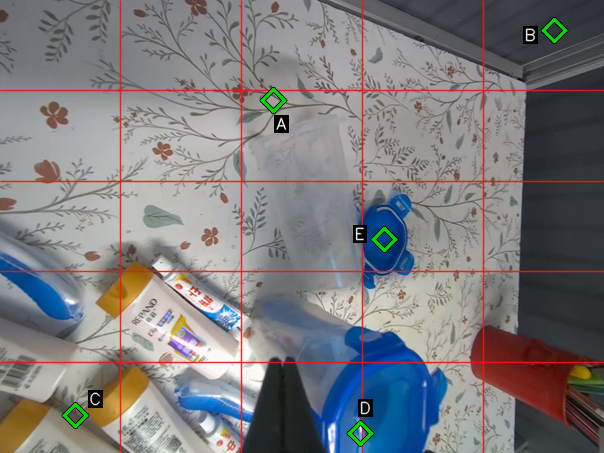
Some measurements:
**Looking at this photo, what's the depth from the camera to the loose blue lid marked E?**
Approximately 34.9 cm.

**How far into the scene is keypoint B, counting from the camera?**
Approximately 44.7 cm.

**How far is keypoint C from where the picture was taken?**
Approximately 18.4 cm.

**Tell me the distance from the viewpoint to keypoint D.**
Approximately 14.1 cm.

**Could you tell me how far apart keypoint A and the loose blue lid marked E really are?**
Approximately 21.4 cm.

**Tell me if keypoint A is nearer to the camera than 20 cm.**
No.

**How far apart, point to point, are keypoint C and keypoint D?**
Approximately 21.8 cm.

